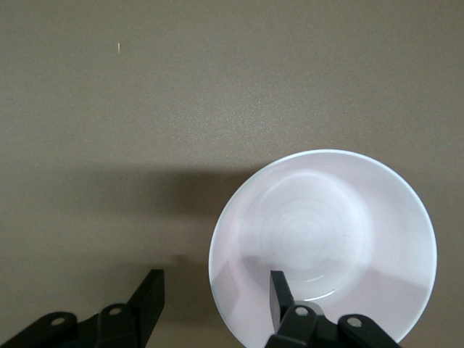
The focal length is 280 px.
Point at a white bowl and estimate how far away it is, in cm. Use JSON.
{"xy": [329, 217], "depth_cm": 18.7}
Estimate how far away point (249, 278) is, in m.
0.188
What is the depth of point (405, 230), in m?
0.157
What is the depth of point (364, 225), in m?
0.182
